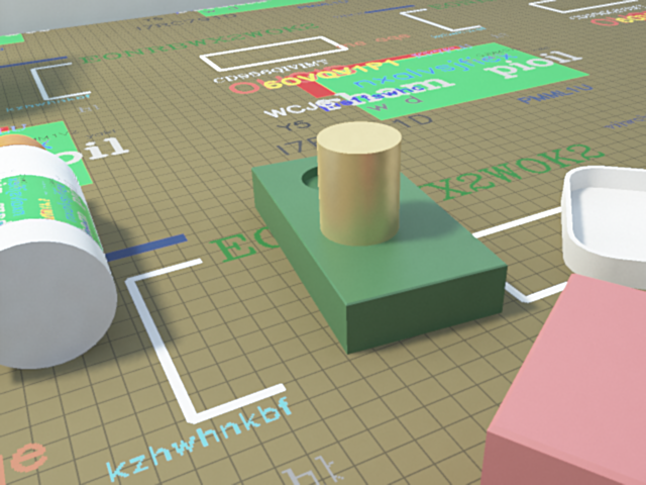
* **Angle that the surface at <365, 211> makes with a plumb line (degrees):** 0 deg
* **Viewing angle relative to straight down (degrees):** 59 deg
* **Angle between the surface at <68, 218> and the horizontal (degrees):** 40 deg
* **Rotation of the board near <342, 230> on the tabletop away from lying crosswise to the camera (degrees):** 70 deg
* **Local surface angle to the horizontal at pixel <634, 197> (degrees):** 0 deg
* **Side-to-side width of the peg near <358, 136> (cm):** 2.9 centimeters
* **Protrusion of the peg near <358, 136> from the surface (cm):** 3.5 centimeters
